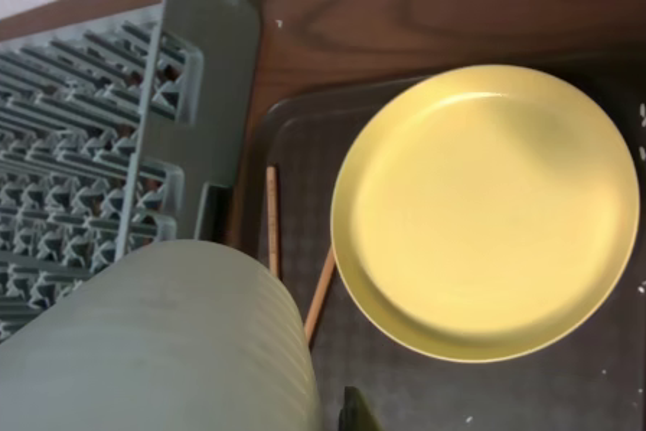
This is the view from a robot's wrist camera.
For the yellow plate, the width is 18.4 cm.
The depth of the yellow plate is 29.8 cm.
